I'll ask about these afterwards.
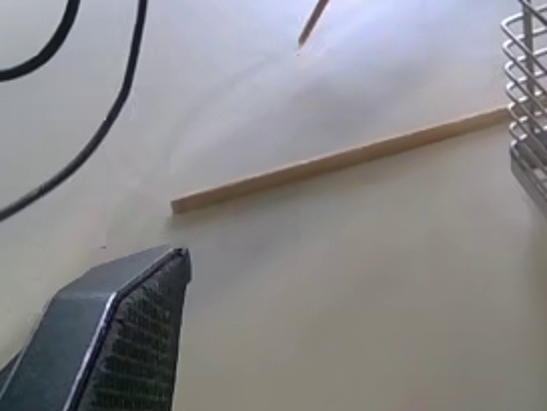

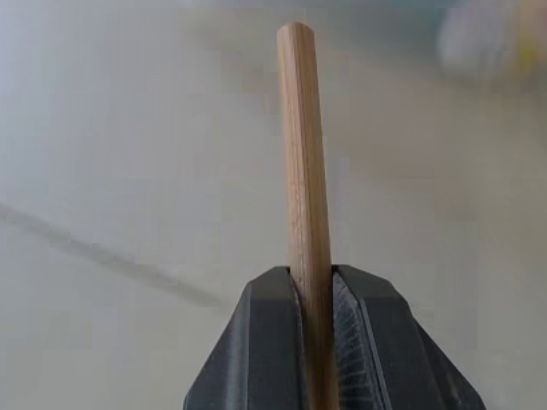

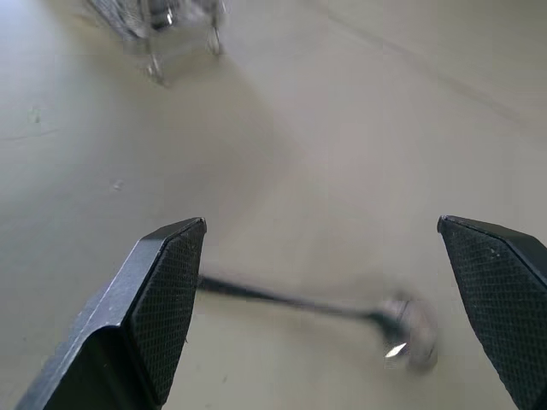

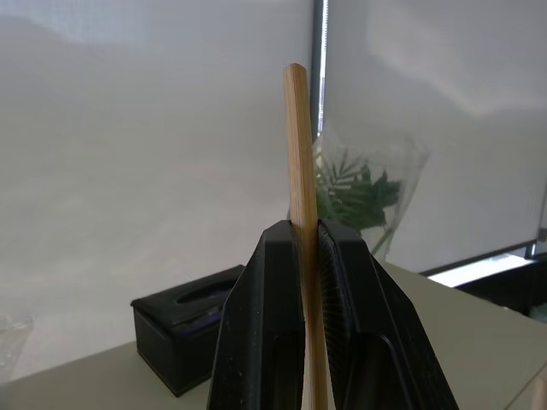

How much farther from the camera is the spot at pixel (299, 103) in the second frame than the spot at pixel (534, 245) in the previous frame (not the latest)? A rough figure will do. 4 cm
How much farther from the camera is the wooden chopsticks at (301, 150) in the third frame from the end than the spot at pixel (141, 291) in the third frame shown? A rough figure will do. 4 cm
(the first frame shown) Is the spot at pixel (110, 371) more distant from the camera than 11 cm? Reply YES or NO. NO
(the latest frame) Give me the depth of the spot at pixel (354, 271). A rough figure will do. 7 cm
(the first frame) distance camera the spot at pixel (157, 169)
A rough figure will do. 44 cm
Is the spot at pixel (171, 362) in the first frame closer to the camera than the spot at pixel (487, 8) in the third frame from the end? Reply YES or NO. YES
